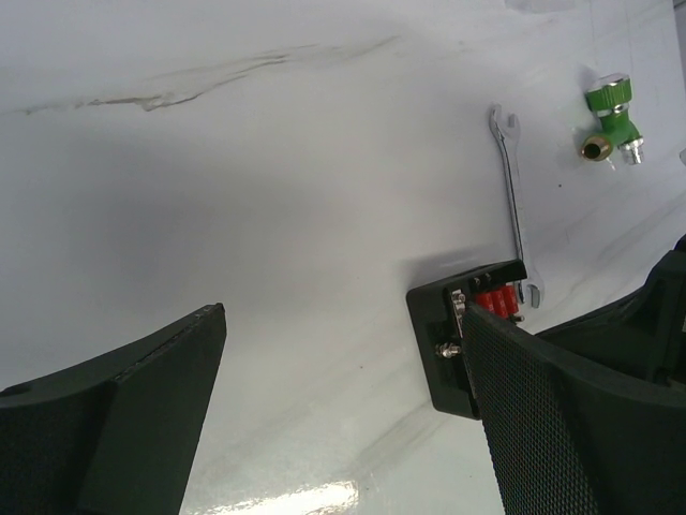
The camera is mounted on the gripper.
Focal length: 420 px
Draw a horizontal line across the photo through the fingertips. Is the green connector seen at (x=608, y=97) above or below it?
above

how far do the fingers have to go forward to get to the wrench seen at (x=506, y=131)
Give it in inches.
9.1 inches

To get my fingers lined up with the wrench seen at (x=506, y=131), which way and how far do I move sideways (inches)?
5.8 inches right

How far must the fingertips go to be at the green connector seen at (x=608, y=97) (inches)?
17.1 inches

